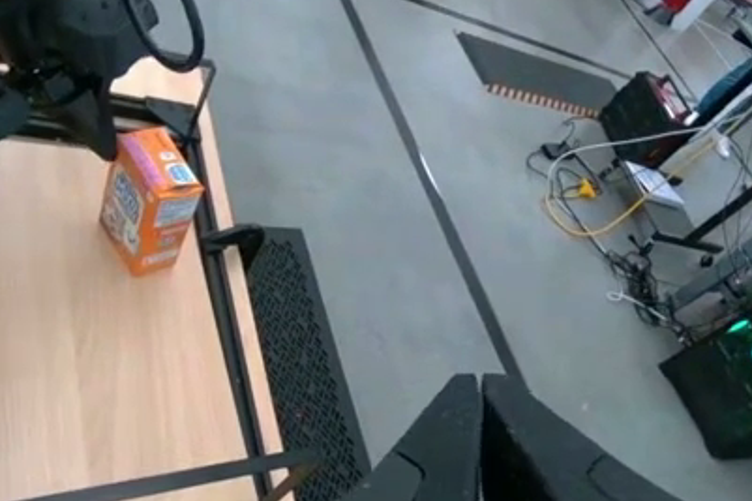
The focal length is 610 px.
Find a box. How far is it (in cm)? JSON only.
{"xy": [150, 203], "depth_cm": 50.9}
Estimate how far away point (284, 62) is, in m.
2.42
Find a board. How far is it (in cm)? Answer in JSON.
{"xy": [81, 370], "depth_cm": 50.4}
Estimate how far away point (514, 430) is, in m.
0.08
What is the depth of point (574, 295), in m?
2.56
